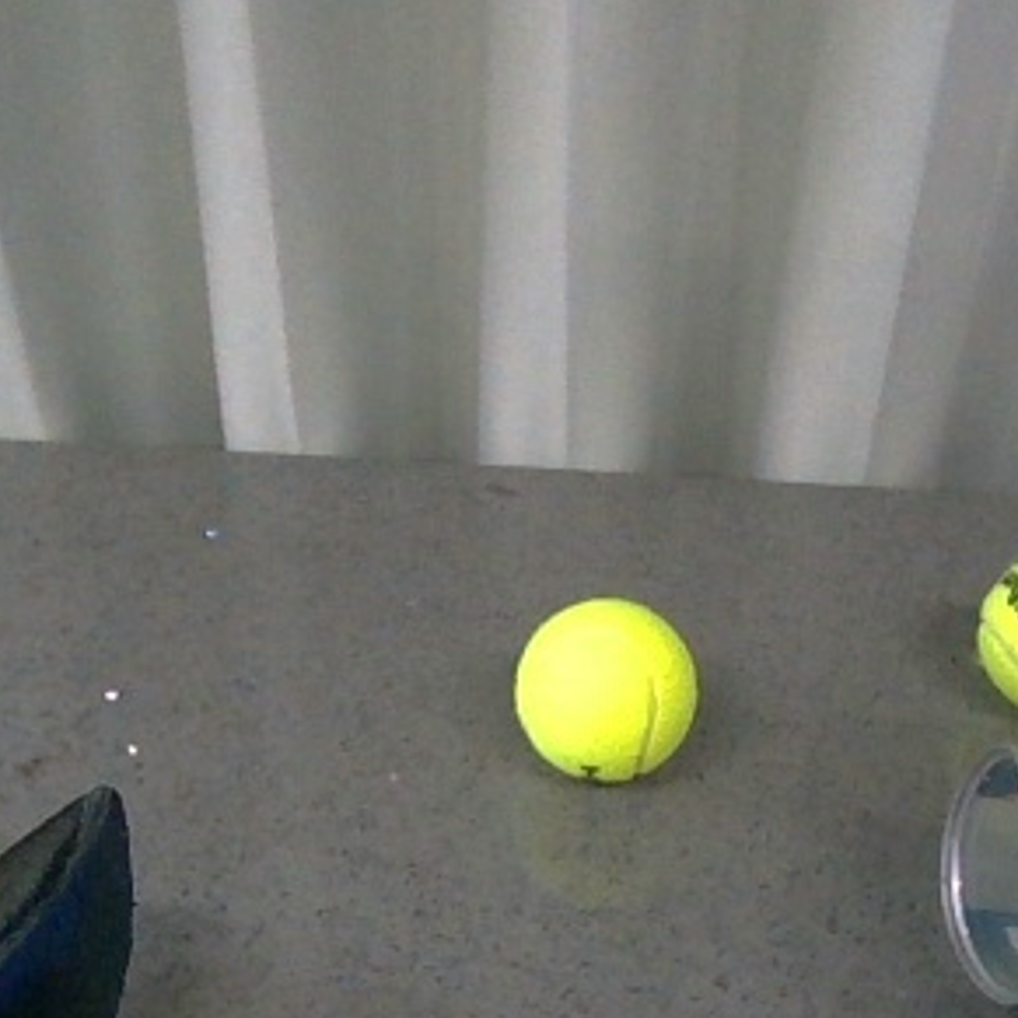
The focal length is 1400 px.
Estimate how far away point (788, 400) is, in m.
0.719
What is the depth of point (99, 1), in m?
0.637
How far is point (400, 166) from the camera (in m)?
0.672
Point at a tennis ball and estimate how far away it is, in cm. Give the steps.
Position in the image: (606, 669)
Opposite edges: (542, 755), (670, 626)
Span in pixels = sqrt((670 - 542)**2 + (755 - 626)**2) = 182 px
Physical span ~ 6.6 cm
Distance = focal length * physical span / span in pixels = 1400 * 6.6 / 182 = 50.8 cm
